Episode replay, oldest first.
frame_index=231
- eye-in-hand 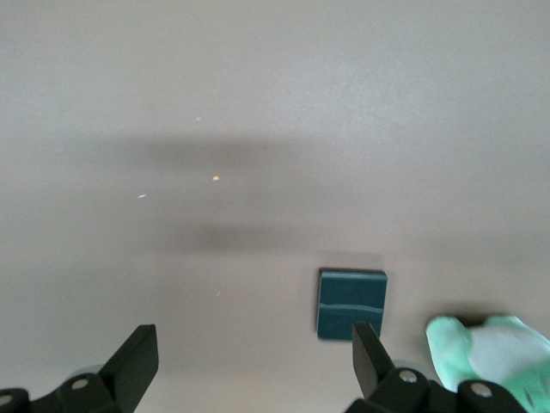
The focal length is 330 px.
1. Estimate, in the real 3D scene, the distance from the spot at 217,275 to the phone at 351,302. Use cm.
15.0
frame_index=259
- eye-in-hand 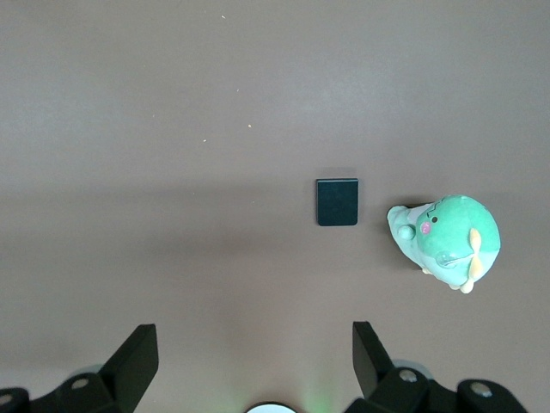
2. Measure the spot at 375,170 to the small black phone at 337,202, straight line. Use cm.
8.5
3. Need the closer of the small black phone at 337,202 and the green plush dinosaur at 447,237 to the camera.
green plush dinosaur
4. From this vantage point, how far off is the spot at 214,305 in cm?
64.5
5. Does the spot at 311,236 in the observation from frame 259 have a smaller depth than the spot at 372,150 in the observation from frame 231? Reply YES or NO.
NO.
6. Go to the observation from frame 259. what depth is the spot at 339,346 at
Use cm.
65.1
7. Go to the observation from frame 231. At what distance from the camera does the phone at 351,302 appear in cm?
36.2
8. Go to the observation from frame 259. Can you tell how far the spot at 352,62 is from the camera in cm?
54.4
